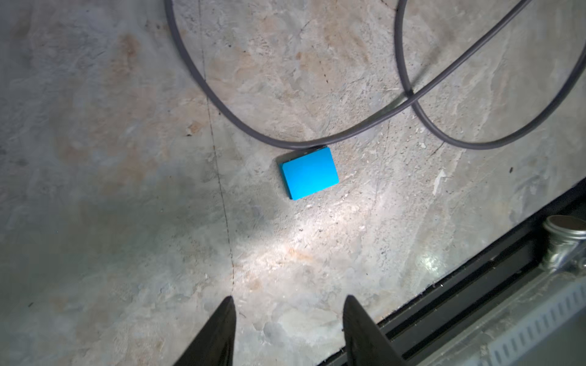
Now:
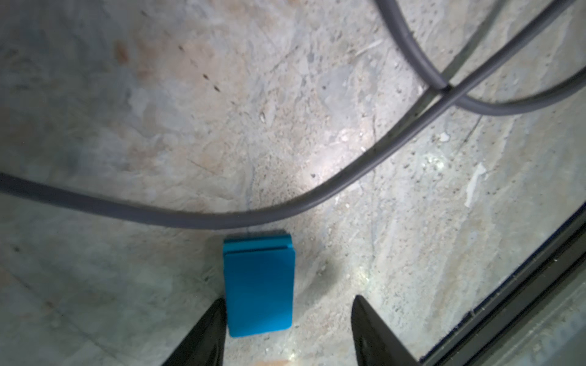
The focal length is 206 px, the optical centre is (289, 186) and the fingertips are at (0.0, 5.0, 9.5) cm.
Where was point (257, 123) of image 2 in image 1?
[337, 101]
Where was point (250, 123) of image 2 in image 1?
[335, 100]
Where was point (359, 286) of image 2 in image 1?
[363, 219]
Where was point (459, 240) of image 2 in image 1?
[428, 217]
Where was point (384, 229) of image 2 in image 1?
[384, 186]
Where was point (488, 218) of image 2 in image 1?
[446, 209]
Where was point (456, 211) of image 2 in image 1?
[426, 194]
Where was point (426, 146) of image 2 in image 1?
[413, 146]
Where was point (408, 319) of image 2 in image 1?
[388, 266]
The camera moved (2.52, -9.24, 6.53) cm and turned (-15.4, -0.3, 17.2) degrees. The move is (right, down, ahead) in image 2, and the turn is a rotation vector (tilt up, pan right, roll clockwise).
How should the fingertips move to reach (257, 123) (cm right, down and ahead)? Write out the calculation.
In image 1: (337, 101)
Lens distortion: small
Without the rotation = (337, 101) rotated by (15.4, 0.3, -17.2) degrees = (305, 13)
Parallax in y = 13 − 123 = -110 px
Pixels from centre = 13 − 186 = -173 px
Depth = (focal length × move down − pixels from centre × move ahead) / parallax = (206 × (-9.24) − (-173) × 6.53) / (-110) = (-1903.44 − (-1129.69)) / (-110) = -773.75 / (-110) = 7.0 cm
Right of the camera = (x − centre x) × depth / focal length = (257 − 289) × 7.0 / 206 = -1.1 cm
Down from the camera = (y − centre y) × depth / focal length = (123 − 186) × 7.0 / 206 = -2.1 cm
Offset = (right, down, depth) − fingertips = (-1.1, -2.1, 7.0) − (0.0, 5.0, 9.5) = (-1.1, -7.1, -2.5) cm
Is that point where the fingertips would close? no
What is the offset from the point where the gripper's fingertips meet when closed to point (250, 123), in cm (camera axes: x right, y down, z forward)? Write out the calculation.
In image 1: (335, 100)
Lens distortion: small
Without the rotation = (335, 100) rotated by (15.4, 0.3, -17.2) degrees = (303, 13)
Parallax in y = 13 − 123 = -110 px
Pixels from centre = 13 − 186 = -173 px
Depth = (focal length × move down − pixels from centre × move ahead) / parallax = (206 × (-9.24) − (-173) × 6.53) / (-110) = (-1903.44 − (-1129.69)) / (-110) = -773.75 / (-110) = 7.0 cm
Right of the camera = (x − centre x) × depth / focal length = (250 − 289) × 7.0 / 206 = -1.3 cm
Down from the camera = (y − centre y) × depth / focal length = (123 − 186) × 7.0 / 206 = -2.1 cm
Offset = (right, down, depth) − fingertips = (-1.3, -2.1, 7.0) − (0.0, 5.0, 9.5) = (-1.3, -7.1, -2.5) cm
Is that point where the fingertips would close? no
